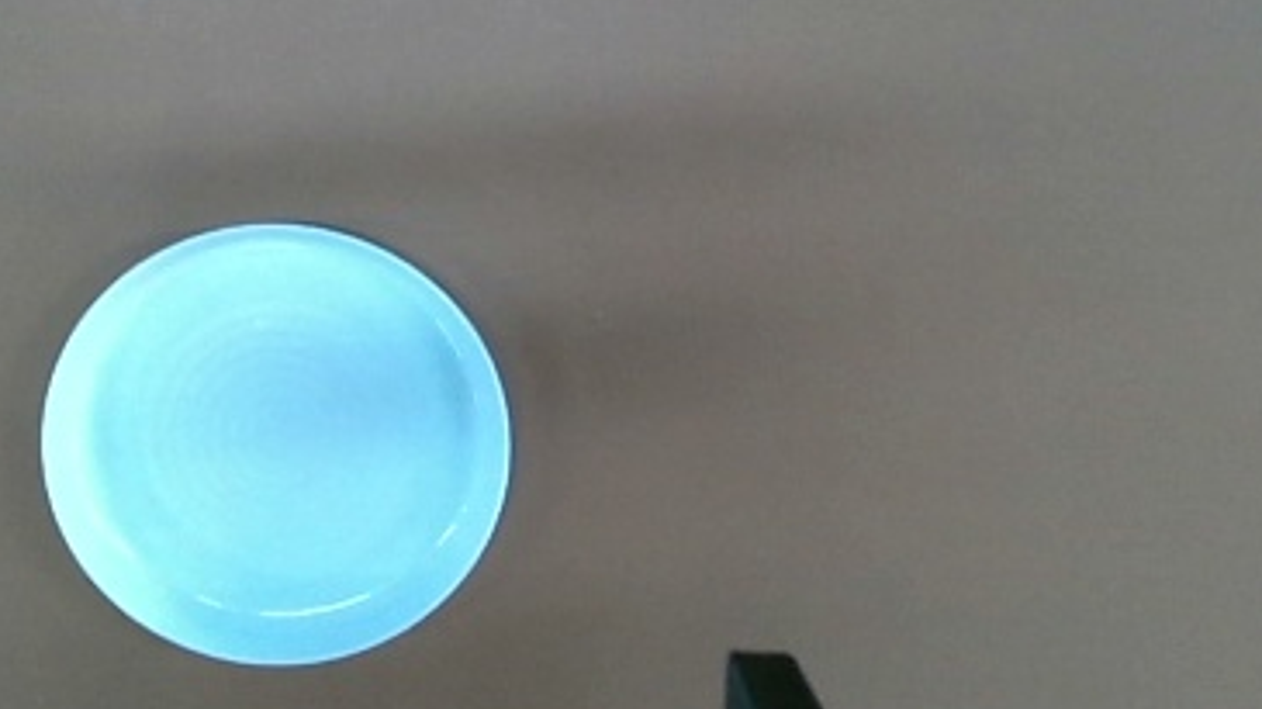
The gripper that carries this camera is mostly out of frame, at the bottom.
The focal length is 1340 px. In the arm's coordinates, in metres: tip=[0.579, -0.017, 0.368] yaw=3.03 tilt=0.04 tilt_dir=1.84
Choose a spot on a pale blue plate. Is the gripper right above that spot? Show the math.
Pale blue plate: pixel (274, 427)
Where the gripper would land: (382, 203)
Error right in the image ≈ -0.045 m
Error up in the image ≈ -0.091 m
Image right, in the arm's axes = (cos(yaw), sin(yaw)) = (cos(3.03), sin(3.03)) = (-0.994, 0.111)
Image up, in the arm's axes = (-sin(yaw), cos(yaw)) = (-0.111, -0.994)
Move = error right × image right + error up × image up = -0.045 × (-0.994, 0.111) + (-0.091) × (-0.111, -0.994) = (0.055, 0.085) m
New position = tip + move = (0.579, -0.017) + (0.055, 0.085) = (0.634, 0.068) m
Length of the move = √(0.055² + 0.085²) = 0.101 m
Lined up (within 0.02 m)? 0.101 ≥ 0.02, so no
